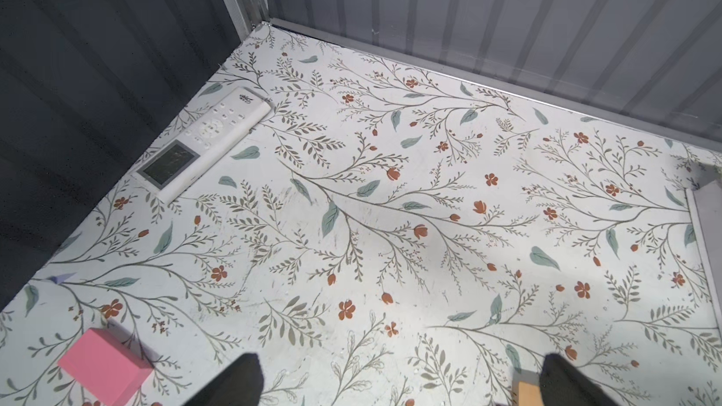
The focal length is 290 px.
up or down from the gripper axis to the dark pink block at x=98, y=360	Down
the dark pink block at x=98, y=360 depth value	232 millimetres
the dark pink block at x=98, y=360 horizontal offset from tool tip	Left: 239 millimetres
